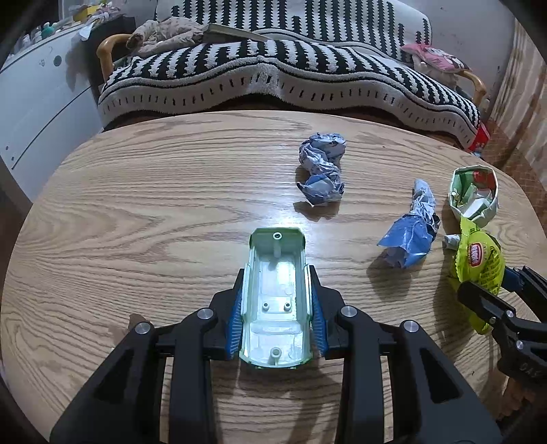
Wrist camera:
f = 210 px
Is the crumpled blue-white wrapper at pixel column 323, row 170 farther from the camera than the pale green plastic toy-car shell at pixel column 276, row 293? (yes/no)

Yes.

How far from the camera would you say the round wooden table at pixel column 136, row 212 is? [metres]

~0.168 m.

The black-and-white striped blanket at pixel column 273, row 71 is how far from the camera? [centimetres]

~48.8 cm.

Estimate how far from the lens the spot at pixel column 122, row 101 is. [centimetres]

~48.8 cm.

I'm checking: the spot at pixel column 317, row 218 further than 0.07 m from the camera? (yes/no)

Yes.

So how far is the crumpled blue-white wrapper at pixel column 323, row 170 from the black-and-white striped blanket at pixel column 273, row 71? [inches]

~19.7 in.

